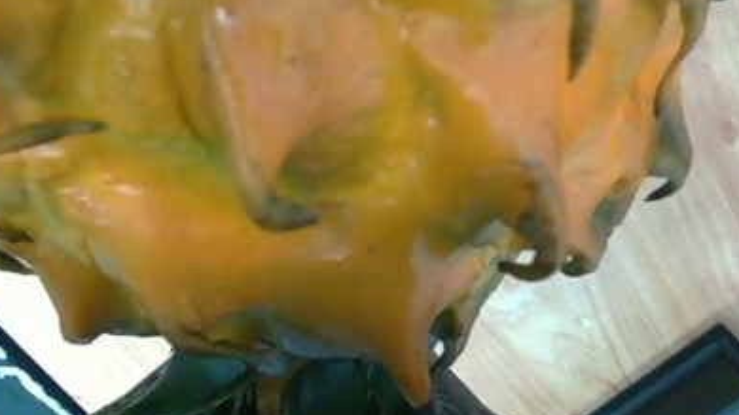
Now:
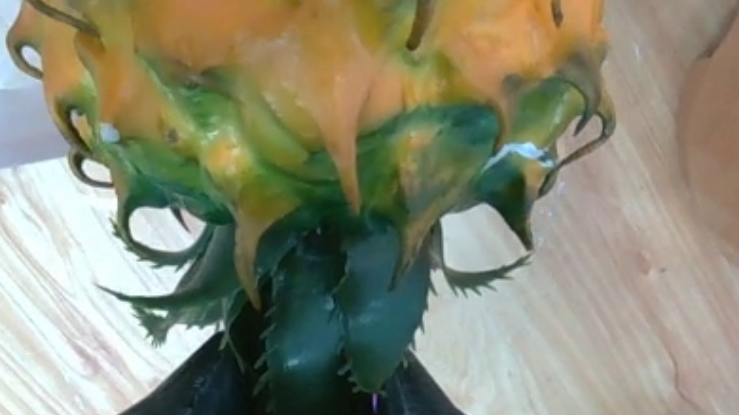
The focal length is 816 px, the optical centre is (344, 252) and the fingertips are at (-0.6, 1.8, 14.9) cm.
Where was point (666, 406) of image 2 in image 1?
[736, 294]
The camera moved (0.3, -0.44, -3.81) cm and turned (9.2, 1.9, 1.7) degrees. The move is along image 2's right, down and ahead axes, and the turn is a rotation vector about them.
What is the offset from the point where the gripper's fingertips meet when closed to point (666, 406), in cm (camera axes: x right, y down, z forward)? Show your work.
Match in image 1: (736, 294)
Lens distortion: small
Corrected for the turn = (736, 294) rotated by (-9.2, -1.9, -1.7) degrees = (714, 414)
Disparity in x = 714 - 666 = 48 px
Pixels from centre = 714 - 344 = 370 px
Depth = (focal length * move right - pixels from centre * move ahead) / disparity = (816 * 0.3 - 370 * (-3.81)) / 48 = (244.8 - (-1409.7)) / 48 = 1654.5 / 48 = 34.5 cm
Right of the camera = (x - centre x) * depth / focal length = (666 - 344) * 34.5 / 816 = 13.6 cm
Down from the camera = (y - centre y) * depth / focal length = (406 - 252) * 34.5 / 816 = 6.5 cm
From the fingertips = (right, down, depth) - fingertips = (13.6, 6.5, 34.5) - (-0.6, 1.8, 14.9) = (14.2, 4.7, 19.6) cm
Would the fingertips close on that exact spot? no
